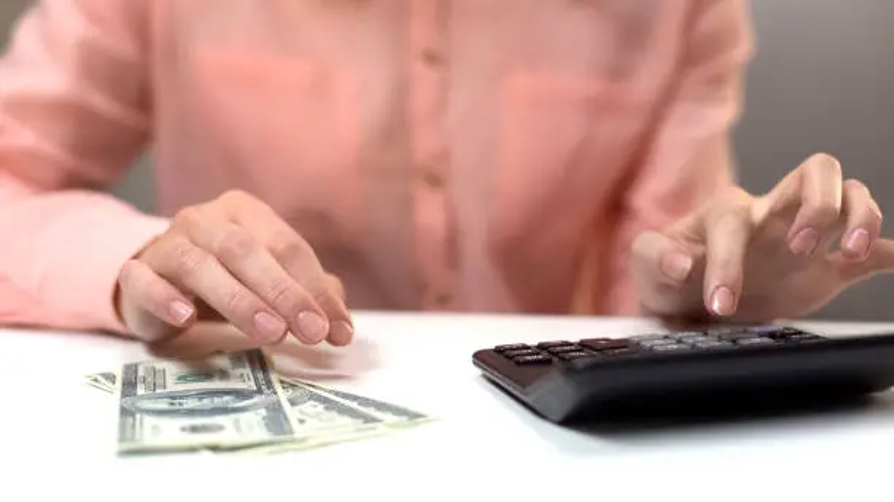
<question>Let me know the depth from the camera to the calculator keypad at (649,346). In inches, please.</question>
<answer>25.5 in from the camera.</answer>
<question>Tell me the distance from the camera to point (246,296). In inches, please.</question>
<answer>It's 27.6 in away.</answer>
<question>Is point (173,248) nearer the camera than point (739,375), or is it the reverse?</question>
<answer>Point (739,375) is in front.</answer>
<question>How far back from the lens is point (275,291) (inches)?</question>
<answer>Roughly 27.5 in.</answer>
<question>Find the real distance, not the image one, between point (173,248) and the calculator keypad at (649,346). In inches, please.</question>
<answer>approx 8.8 in</answer>
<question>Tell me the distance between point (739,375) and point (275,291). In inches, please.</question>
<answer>I'd say 8.3 in.</answer>
